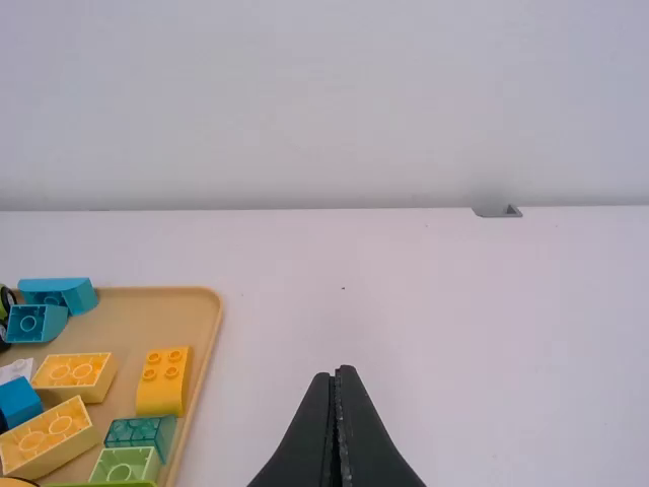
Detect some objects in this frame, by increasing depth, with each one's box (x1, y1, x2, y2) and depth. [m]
teal transparent toy block: [89, 446, 161, 483]; 0.234 m
light orange toy block: [0, 396, 101, 480]; 0.245 m
teal transparent toy block: [104, 415, 176, 464]; 0.251 m
light orange toy block: [136, 347, 191, 417]; 0.288 m
light orange toy block: [31, 353, 117, 404]; 0.289 m
blue toy block: [6, 304, 68, 343]; 0.342 m
beige tray: [0, 287, 222, 487]; 0.369 m
blue toy block: [18, 278, 98, 316]; 0.370 m

